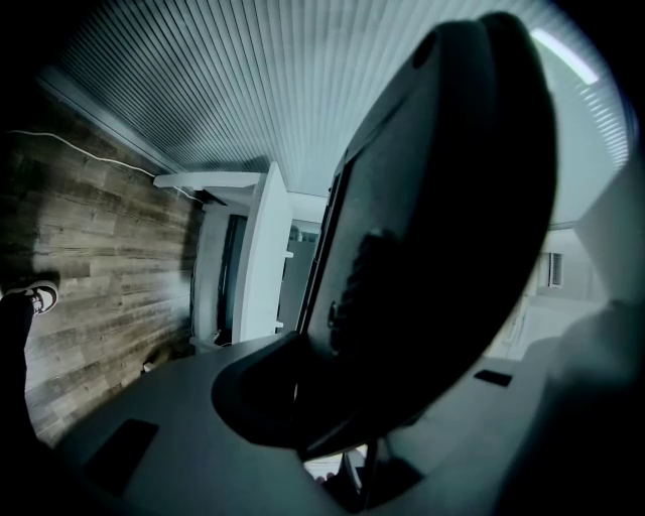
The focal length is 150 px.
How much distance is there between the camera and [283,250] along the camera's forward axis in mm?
1035

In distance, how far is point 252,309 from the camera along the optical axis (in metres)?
0.57

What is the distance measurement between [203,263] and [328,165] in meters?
1.26

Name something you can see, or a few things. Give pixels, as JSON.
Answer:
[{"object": "keyboard", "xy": [454, 202]}]

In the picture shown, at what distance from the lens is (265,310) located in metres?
0.78

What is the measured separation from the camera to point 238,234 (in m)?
1.29

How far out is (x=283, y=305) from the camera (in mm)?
1113

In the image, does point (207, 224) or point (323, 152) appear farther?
point (207, 224)

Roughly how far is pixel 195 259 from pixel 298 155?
1.18 metres

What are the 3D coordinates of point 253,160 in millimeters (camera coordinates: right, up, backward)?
(-332, 468, -622)

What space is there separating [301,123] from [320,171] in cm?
28.2

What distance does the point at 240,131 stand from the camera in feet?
1.42

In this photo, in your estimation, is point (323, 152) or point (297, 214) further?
point (297, 214)

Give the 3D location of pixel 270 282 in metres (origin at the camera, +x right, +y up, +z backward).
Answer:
(-0.287, -0.137, -0.810)

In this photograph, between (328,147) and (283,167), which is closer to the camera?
(328,147)

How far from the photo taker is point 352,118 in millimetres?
355

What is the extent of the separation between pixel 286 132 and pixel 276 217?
39.1 centimetres

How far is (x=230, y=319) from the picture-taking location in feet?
4.51
